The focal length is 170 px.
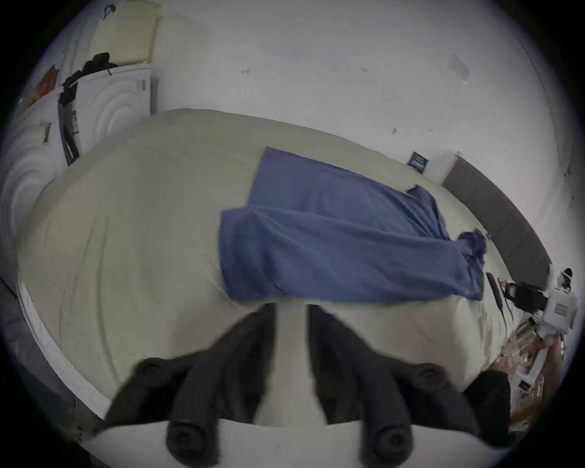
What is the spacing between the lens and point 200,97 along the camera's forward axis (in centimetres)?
73.4

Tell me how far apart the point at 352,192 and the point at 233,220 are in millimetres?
254

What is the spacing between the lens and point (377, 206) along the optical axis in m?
0.334

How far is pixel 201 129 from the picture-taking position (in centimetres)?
45.0

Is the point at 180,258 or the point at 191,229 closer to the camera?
the point at 180,258

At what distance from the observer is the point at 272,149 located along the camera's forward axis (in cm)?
40.4

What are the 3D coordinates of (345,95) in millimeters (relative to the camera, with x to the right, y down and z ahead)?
(300, -801, 749)

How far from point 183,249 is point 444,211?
86.1cm

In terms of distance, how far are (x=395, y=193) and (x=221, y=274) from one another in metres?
0.445

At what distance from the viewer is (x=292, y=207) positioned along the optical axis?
0.894 ft

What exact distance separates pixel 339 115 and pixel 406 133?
485 mm

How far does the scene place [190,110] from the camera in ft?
2.240

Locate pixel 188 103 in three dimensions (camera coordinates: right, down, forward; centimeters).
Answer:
(-65.8, -82.8, 74.5)

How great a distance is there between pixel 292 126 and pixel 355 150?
325 mm

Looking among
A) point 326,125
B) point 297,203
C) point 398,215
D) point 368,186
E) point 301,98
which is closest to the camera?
point 297,203

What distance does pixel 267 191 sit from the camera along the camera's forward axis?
0.927ft

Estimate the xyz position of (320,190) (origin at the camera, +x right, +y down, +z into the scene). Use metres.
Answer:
(0.052, -0.085, 0.323)

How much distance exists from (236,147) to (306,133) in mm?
432

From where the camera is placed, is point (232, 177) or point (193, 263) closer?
point (193, 263)

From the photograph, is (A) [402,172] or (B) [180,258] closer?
(B) [180,258]

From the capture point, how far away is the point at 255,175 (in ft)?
1.014

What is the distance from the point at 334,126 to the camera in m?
0.894

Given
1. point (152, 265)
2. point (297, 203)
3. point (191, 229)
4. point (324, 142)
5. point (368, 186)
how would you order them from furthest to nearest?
point (324, 142) > point (368, 186) > point (297, 203) > point (191, 229) > point (152, 265)
